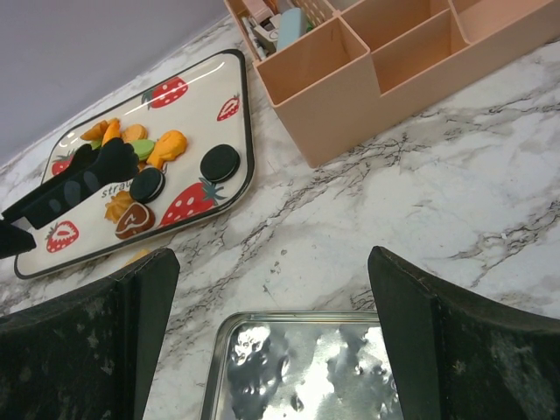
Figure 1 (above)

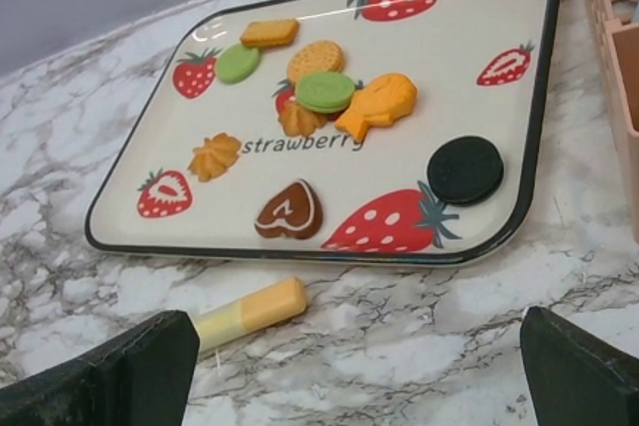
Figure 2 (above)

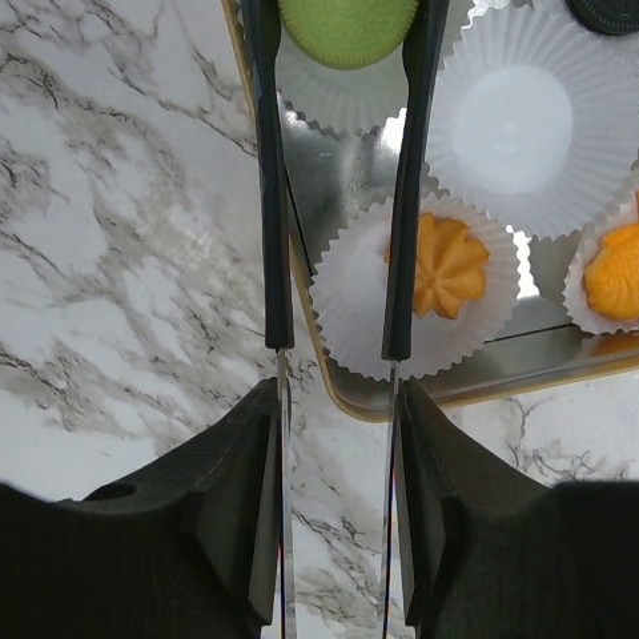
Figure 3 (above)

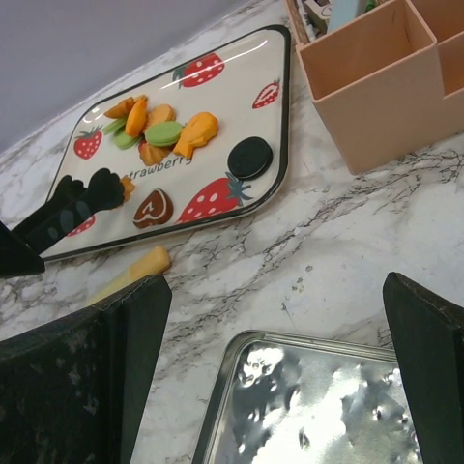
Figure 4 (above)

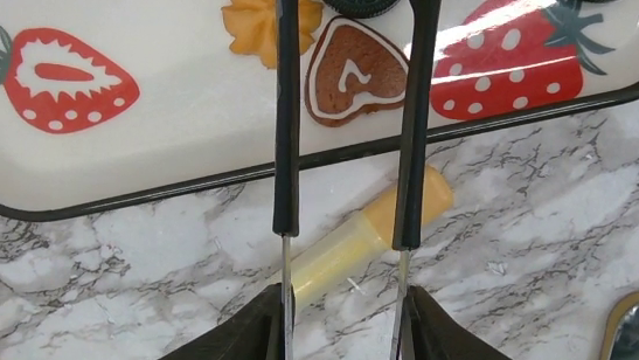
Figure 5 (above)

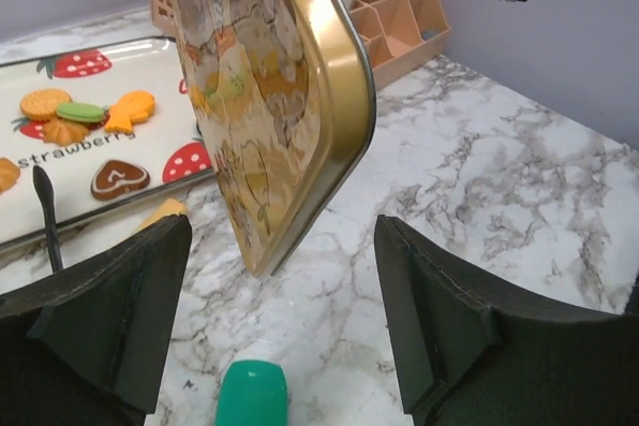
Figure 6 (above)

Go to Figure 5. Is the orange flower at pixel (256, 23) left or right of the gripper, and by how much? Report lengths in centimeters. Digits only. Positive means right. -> -4.1
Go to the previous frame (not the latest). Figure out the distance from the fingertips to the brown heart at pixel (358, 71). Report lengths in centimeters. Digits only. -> 10.6
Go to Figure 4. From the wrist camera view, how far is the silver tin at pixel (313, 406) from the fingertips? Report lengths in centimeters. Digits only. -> 13.9
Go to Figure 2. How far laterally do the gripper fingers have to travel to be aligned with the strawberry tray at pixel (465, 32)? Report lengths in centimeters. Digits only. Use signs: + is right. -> 7.4
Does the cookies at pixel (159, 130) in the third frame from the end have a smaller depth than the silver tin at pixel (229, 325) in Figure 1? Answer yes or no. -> no
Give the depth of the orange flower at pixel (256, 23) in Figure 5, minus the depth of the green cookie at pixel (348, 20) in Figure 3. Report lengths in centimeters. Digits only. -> 6.9
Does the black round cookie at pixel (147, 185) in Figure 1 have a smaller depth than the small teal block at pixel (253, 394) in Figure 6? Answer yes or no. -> no
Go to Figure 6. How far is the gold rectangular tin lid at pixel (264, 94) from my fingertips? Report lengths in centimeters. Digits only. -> 4.7
